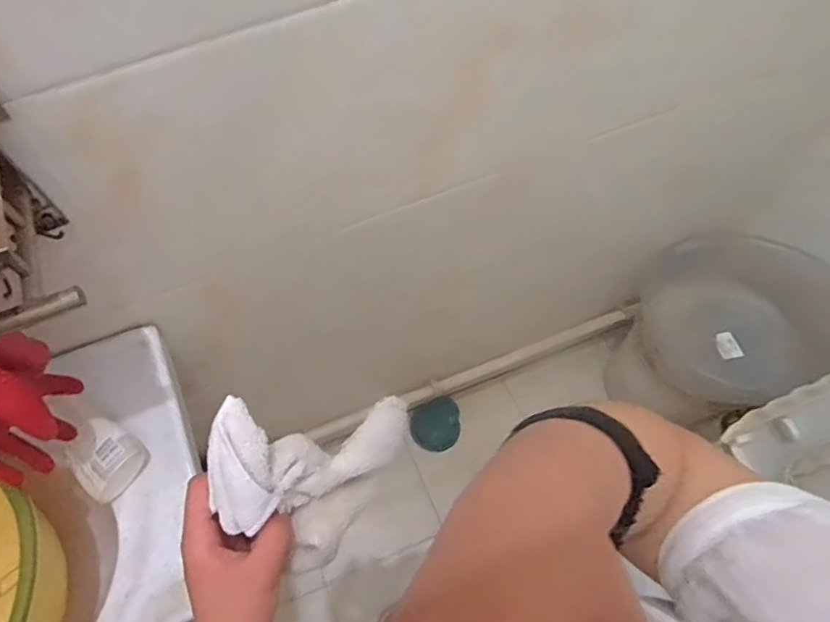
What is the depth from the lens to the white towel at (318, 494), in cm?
36.6
